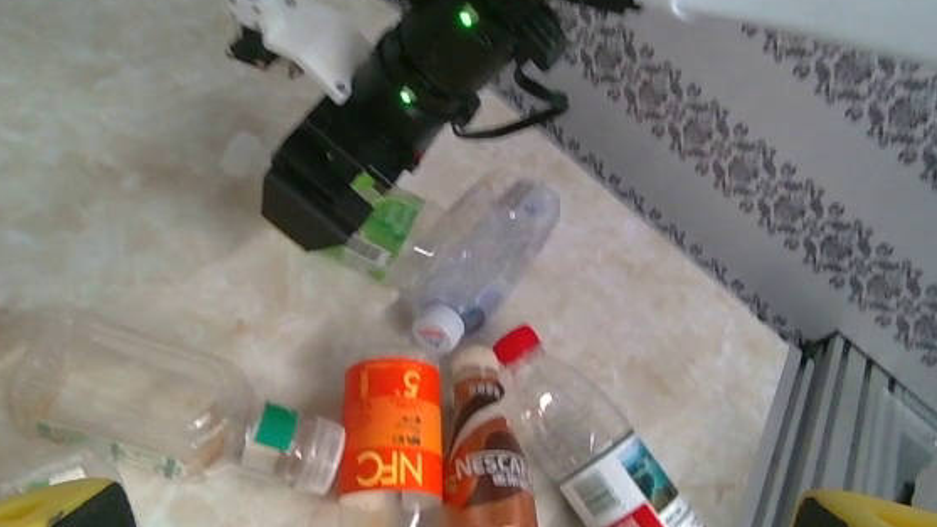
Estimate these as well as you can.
Query: If the gripper drifted off the orange NFC bottle at (391, 448) and ended up over the red-labelled bottle at (618, 482), which way did it drift, left or right?
a. left
b. right
Result: b
Query: In the camera's view, which way would the orange NFC bottle at (391, 448) need to slide to line up with the red-labelled bottle at (618, 482): left or right?
a. left
b. right
Result: b
